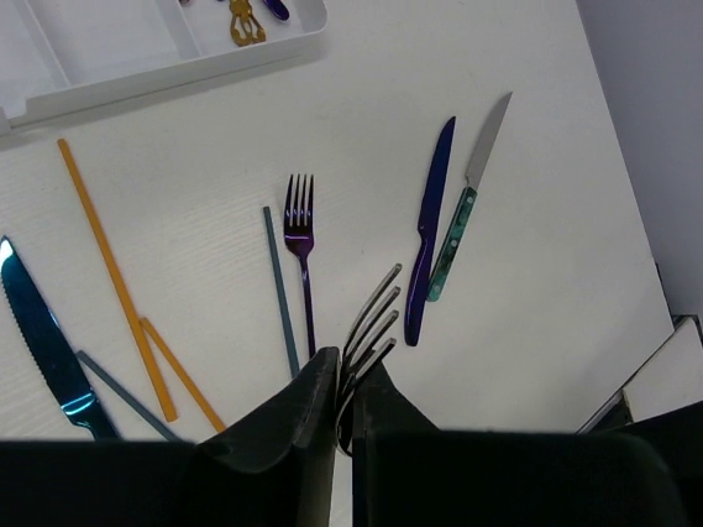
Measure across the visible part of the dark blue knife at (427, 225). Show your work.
Actual span ≈ 19.9 cm
Endpoints: (408, 344), (444, 126)
Span in the image = √((444 - 408)² + (344 - 126)²) = 221 px
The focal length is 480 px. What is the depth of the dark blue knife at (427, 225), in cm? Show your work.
Distance = focal length × actual span / span in the image = 480 × 19.9 / 221 = 43.2 cm
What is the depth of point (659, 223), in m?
0.64
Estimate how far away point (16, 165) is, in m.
0.28
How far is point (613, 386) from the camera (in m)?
0.56
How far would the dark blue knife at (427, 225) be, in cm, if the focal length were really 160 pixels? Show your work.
Distance = focal length × actual span / span in the image = 160 × 19.9 / 221 = 14.4 cm
